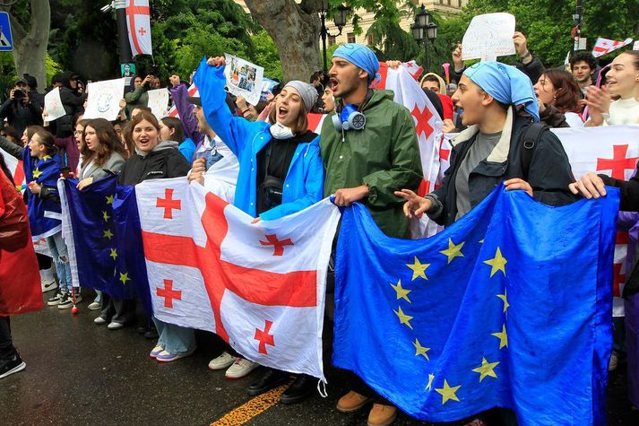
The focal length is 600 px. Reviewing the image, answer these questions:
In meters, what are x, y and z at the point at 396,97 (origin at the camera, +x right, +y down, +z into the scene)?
(0.69, -1.04, 5.37)

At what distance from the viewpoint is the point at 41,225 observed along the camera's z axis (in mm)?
6270

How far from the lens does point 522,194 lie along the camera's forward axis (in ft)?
8.99

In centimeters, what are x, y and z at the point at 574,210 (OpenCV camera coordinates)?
(111, -1, 260)

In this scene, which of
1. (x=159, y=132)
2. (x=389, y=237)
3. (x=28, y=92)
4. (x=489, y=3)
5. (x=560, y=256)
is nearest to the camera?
(x=560, y=256)

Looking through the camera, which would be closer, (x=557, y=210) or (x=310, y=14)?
(x=557, y=210)

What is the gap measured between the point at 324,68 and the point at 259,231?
13926mm

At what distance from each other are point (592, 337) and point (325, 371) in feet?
6.97

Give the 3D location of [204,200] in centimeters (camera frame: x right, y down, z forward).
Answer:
(-81, -9, 424)

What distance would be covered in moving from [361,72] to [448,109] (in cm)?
324

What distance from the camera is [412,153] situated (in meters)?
3.52

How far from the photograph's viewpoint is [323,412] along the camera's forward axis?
365 centimetres

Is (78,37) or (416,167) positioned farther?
(78,37)

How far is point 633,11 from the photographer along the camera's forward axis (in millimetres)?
31672

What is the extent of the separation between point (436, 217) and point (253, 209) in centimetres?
129

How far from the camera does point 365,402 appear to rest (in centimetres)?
366

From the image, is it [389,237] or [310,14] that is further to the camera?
[310,14]

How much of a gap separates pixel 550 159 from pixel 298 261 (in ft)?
5.06

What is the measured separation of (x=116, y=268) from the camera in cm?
527

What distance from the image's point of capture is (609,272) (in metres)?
2.54

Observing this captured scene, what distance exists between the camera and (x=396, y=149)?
3.52 m

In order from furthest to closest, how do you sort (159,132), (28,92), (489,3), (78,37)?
(489,3), (78,37), (28,92), (159,132)

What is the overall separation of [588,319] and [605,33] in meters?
33.0
